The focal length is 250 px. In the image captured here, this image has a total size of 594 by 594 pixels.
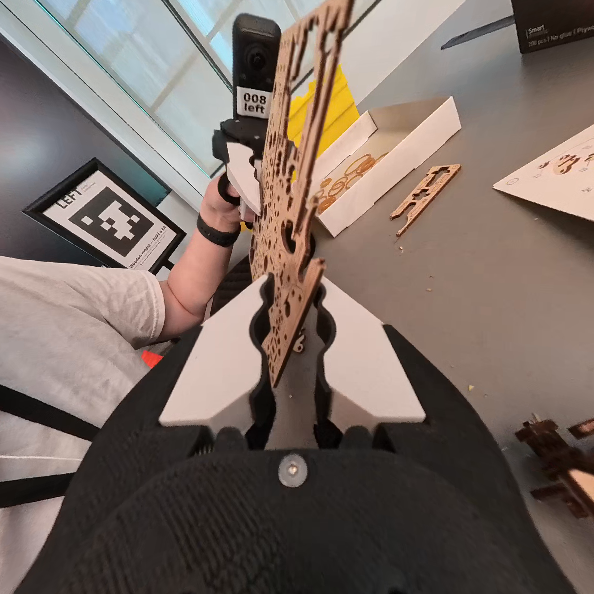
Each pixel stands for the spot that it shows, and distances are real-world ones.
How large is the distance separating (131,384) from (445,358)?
32.9 cm

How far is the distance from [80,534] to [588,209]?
0.219 meters

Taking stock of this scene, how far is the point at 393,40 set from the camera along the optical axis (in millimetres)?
2152

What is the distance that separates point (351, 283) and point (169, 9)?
3.001 m

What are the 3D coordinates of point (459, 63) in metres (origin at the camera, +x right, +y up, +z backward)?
(0.229, 0.329, -0.350)

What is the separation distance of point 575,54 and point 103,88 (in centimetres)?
304.1

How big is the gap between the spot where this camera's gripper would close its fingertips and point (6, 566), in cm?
26.2

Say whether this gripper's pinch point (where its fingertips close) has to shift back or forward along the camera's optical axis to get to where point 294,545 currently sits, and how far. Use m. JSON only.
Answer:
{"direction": "back", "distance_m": 0.112}

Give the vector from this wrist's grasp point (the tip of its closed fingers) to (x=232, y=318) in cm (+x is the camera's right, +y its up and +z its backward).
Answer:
(-2.4, -2.2, 5.5)

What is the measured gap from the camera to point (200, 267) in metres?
0.413

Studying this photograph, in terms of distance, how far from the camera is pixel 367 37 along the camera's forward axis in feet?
6.969

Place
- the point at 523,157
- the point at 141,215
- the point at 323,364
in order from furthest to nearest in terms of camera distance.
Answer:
the point at 141,215, the point at 523,157, the point at 323,364

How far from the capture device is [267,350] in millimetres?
176

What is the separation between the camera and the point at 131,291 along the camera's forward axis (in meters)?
0.372

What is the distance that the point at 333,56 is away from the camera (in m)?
0.089

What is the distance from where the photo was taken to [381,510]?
0.147 ft

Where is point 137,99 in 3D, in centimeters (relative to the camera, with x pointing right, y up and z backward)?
(-141.3, 175.6, -221.2)

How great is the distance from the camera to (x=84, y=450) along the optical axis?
0.734 ft

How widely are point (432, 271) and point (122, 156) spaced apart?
1.451 metres

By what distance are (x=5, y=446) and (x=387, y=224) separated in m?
0.368

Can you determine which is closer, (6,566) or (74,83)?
(6,566)

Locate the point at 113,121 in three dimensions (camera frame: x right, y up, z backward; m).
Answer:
(-1.581, 1.517, -2.149)

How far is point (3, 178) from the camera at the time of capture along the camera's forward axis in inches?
38.70

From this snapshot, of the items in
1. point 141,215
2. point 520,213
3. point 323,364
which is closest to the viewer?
point 323,364

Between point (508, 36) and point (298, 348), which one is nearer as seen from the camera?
point (298, 348)

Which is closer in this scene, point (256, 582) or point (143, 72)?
point (256, 582)

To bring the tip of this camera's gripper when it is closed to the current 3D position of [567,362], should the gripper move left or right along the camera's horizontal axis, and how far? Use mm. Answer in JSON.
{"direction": "right", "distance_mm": 117}
